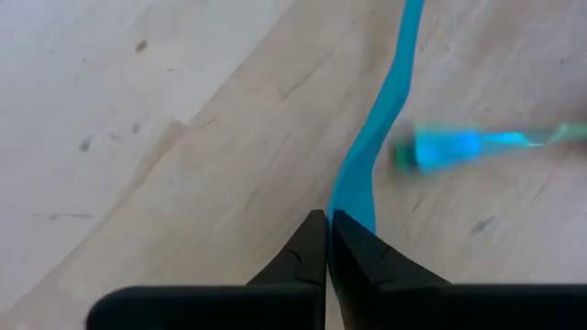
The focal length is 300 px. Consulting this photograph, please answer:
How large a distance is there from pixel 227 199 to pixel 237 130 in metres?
0.03

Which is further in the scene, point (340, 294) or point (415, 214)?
point (415, 214)

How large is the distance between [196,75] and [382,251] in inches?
3.45

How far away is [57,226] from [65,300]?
0.03m

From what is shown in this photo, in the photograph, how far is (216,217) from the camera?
0.353 feet

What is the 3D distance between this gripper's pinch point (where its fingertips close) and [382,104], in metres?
0.05

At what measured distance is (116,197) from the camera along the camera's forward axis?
106 mm

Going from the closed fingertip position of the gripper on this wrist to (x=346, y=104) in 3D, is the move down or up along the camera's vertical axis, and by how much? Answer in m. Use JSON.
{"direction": "up", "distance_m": 0.043}

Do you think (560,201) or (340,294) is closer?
(340,294)

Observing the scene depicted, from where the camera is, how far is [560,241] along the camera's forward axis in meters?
0.11

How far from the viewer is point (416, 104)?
0.367 ft

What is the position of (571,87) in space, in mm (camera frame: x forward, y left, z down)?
(115, -108, -32)

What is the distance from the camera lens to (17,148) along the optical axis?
10.6 cm

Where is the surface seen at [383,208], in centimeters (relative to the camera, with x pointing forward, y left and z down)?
(10.9, -3.2, 1.5)

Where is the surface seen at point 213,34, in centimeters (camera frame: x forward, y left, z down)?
(11.0, 3.1, -5.0)

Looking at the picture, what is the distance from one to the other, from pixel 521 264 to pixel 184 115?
0.14m

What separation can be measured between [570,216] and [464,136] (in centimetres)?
5.2

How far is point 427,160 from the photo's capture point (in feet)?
0.36

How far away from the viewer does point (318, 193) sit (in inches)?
4.31

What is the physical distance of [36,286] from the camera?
104mm

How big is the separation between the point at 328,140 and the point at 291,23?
47 millimetres

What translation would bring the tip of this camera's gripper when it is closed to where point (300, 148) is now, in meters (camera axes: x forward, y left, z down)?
(0.000, 0.008, -0.026)

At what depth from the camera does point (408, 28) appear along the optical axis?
4.48 inches

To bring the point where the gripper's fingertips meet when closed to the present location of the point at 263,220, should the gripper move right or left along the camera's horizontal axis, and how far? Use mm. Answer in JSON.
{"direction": "left", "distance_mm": 22}

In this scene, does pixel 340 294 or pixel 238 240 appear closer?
pixel 340 294
